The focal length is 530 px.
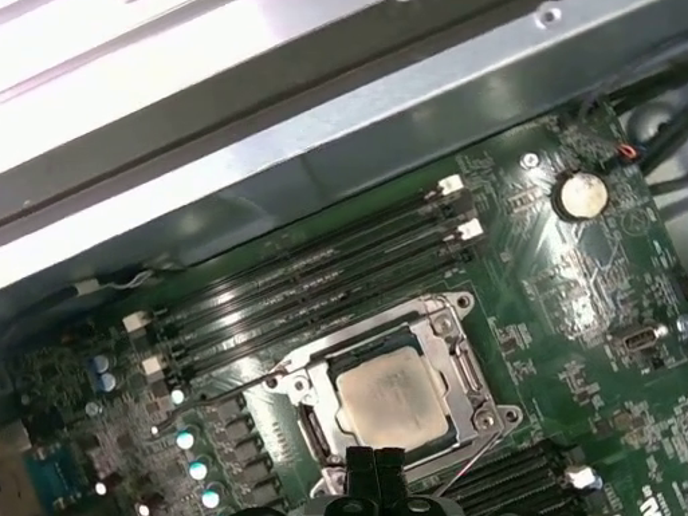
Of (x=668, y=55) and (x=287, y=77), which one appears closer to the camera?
(x=287, y=77)

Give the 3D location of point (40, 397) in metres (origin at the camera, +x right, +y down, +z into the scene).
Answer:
(-0.141, 0.065, 0.243)

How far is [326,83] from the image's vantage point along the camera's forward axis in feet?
0.306

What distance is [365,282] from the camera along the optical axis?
24.0 cm

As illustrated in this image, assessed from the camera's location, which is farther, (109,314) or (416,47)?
(109,314)

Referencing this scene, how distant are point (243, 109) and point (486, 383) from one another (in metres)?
0.182

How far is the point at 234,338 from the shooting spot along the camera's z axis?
0.241m

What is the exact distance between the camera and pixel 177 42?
0.893ft

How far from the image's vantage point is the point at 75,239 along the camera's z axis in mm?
94

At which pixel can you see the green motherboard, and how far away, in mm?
(585, 288), 238 mm

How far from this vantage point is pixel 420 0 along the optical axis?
91mm

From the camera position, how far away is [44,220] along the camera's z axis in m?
0.094

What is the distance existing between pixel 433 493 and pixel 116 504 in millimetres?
146

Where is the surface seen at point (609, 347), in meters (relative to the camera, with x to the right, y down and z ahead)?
(0.119, 0.040, 0.237)

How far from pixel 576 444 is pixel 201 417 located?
164mm

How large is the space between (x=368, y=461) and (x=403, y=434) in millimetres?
95

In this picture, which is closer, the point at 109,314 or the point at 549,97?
the point at 549,97

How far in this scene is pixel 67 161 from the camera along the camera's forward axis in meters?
0.093
